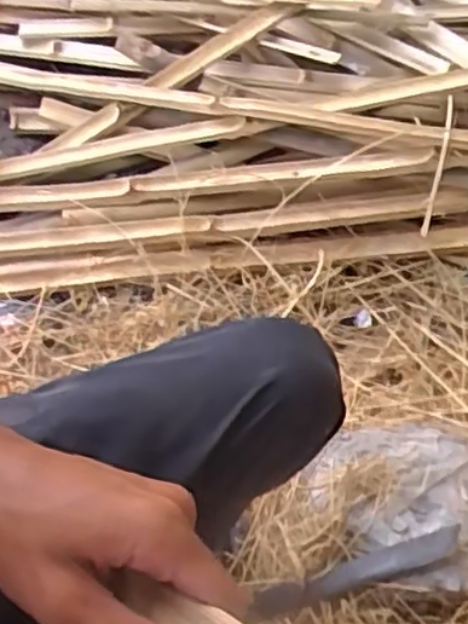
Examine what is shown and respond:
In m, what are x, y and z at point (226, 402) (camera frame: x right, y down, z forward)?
(-0.005, 0.063, 0.510)

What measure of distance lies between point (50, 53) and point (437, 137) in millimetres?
586

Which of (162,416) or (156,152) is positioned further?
(156,152)

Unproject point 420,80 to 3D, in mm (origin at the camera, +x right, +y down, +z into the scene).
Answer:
(263, -326, 1056)

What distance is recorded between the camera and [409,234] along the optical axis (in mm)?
1032

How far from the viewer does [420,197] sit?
3.355ft

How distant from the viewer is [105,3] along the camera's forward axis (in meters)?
1.166

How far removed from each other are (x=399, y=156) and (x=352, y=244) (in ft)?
0.445

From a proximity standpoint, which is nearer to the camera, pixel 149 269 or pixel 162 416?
pixel 162 416

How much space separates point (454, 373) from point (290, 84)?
0.483 meters

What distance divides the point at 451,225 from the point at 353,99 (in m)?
0.224

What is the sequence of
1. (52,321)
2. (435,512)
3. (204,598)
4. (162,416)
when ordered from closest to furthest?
(204,598), (162,416), (435,512), (52,321)

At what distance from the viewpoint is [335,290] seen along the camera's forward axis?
1.019 metres

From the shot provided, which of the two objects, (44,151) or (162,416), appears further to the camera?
(44,151)

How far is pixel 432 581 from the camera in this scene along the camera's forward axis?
2.572ft

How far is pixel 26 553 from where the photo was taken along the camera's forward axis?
30.1cm

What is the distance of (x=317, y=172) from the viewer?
104.3cm

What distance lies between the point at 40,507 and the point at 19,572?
27 millimetres

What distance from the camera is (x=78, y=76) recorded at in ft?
3.685

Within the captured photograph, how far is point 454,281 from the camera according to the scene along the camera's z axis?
1025 millimetres

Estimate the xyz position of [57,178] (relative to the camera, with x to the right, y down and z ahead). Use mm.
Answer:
(-252, -190, 1069)

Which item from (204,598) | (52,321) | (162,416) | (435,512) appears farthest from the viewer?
(52,321)

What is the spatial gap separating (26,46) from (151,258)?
1.331ft
